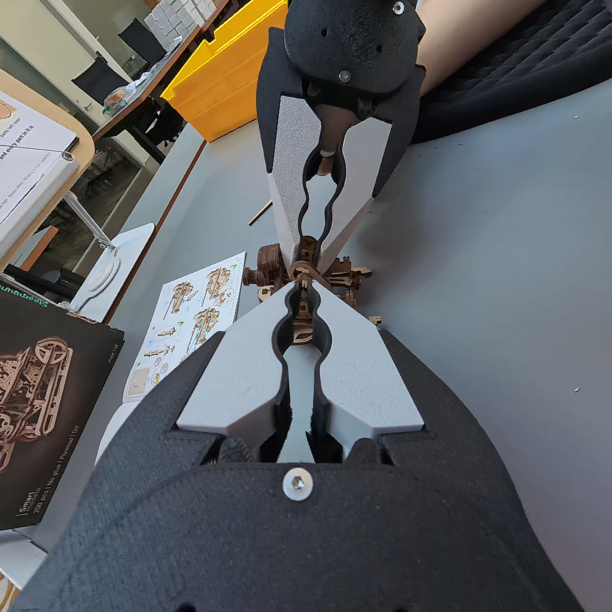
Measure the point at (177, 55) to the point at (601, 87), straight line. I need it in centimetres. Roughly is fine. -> Around 278 centimetres, point to point.
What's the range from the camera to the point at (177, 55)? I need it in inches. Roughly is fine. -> It's roughly 77 inches from the lens.
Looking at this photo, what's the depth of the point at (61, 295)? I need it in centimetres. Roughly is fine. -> I'd estimate 108 centimetres.
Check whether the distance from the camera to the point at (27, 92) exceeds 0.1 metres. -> yes
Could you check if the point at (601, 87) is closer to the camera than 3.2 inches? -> no
